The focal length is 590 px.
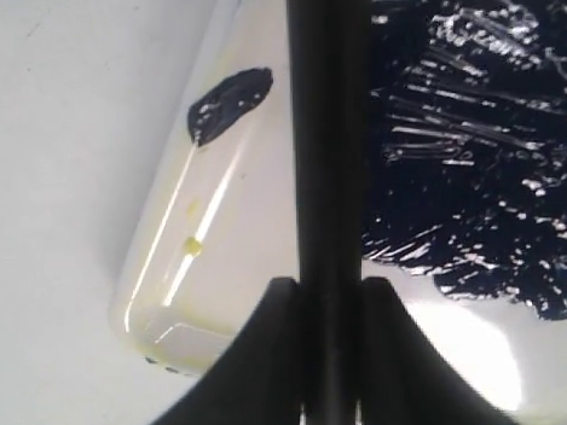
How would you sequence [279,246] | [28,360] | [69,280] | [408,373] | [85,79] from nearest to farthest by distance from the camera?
[408,373], [85,79], [279,246], [69,280], [28,360]

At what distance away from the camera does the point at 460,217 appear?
0.163 meters

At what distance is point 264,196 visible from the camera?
168mm

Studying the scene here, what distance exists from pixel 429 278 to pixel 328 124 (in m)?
0.104

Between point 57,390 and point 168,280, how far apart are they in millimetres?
98

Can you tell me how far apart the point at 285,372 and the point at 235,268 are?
105mm

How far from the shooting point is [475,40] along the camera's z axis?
125 millimetres

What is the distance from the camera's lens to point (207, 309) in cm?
21.0

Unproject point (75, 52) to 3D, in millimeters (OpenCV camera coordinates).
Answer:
(-49, -38, 143)

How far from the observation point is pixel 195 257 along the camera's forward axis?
19.1cm

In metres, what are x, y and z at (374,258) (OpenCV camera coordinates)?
(0.027, 0.014, 0.180)

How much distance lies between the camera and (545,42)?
0.123 metres

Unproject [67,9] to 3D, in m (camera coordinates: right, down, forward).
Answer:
(-0.048, -0.046, 0.135)

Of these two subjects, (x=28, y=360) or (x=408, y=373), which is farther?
(x=28, y=360)

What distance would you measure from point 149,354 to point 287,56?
0.414ft

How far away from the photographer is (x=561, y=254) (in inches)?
6.59

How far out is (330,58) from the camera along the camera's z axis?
0.287ft

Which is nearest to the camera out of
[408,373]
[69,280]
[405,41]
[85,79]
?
[408,373]

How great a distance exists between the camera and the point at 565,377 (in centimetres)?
21.5

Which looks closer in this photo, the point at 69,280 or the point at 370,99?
the point at 370,99

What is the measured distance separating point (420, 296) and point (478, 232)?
0.034 meters

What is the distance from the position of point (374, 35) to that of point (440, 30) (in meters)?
0.014

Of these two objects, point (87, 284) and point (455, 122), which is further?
point (87, 284)
